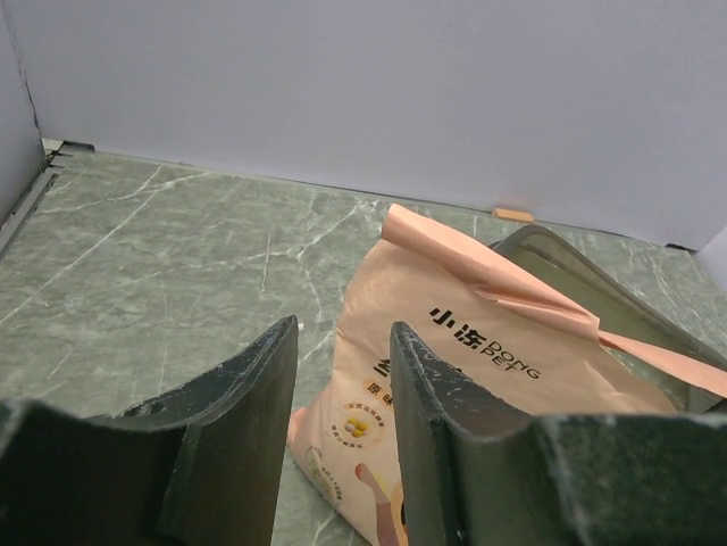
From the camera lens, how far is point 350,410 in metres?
0.315

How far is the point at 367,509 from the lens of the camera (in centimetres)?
33.3

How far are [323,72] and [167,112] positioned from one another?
22.6cm

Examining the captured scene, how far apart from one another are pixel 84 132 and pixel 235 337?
40.6cm

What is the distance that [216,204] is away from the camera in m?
0.622

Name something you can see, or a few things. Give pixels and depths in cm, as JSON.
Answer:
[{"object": "bag", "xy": [489, 375], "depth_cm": 24.7}]

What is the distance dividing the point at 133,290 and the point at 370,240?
0.320m

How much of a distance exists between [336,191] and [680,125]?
22.02 inches

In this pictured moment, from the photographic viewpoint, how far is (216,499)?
0.225 ft

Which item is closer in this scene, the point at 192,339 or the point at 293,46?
the point at 192,339

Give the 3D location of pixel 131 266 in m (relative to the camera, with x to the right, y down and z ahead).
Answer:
(-0.268, -0.011, 0.513)

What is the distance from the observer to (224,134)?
65.3cm

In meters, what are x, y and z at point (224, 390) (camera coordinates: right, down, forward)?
(-0.026, 0.022, 0.085)

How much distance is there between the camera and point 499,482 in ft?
0.142

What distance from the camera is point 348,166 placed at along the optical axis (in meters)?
0.714

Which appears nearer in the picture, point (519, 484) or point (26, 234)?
point (519, 484)

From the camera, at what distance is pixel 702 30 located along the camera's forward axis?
59.5cm

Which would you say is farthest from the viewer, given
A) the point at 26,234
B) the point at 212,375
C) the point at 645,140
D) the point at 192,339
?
the point at 645,140
